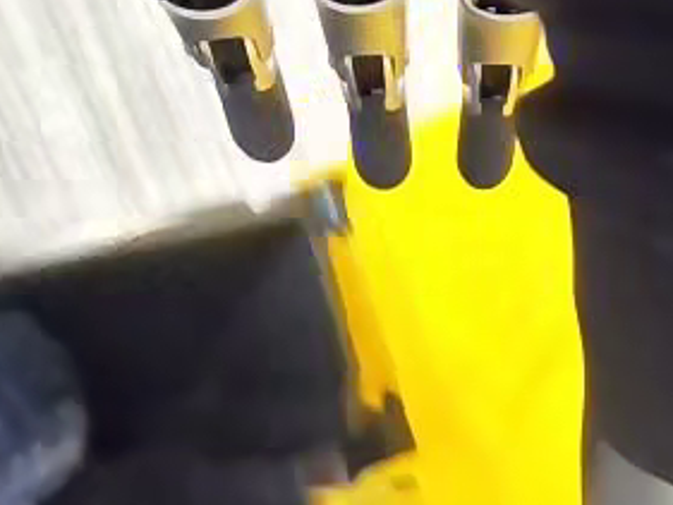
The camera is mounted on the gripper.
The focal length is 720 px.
Question: How far is the surface at (616, 391) from me, looking through this camera?
Options: 3.7cm | 7.9cm | 1.7cm
Answer: 7.9cm

Question: How far is the surface at (643, 465) from me, looking through this camera?
Options: 8.4cm | 4.1cm
Answer: 8.4cm

Question: How far is the surface at (650, 460) from me, looking through this camera?
Options: 4.6cm | 8.3cm
Answer: 8.3cm

Question: How far is the surface at (92, 72) from me, looking through this camera?
Options: 71.8cm | 116.7cm
Answer: 71.8cm

Question: How far is the surface at (61, 132) from me, looking through this camera?
Options: 69.3cm | 137.7cm
Answer: 69.3cm

